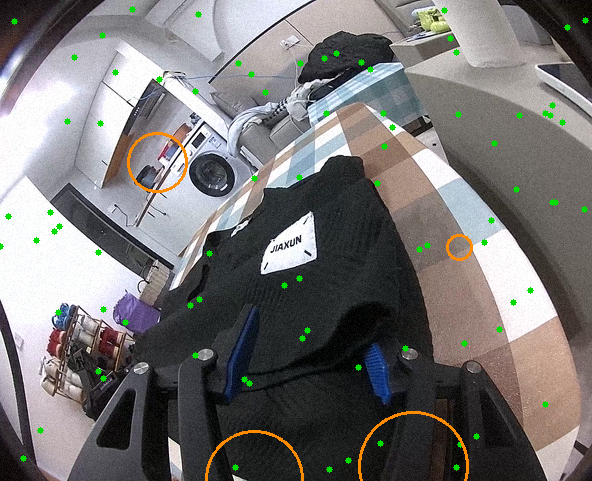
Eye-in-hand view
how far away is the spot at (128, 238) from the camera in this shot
~261 cm
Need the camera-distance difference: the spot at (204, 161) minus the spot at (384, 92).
~118 cm
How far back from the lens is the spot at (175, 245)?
~296 cm
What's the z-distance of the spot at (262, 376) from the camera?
~14 cm
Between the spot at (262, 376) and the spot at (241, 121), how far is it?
~199 cm
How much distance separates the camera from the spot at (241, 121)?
~162 cm
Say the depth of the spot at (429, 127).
~91 cm
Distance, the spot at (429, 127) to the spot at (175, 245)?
~331 cm
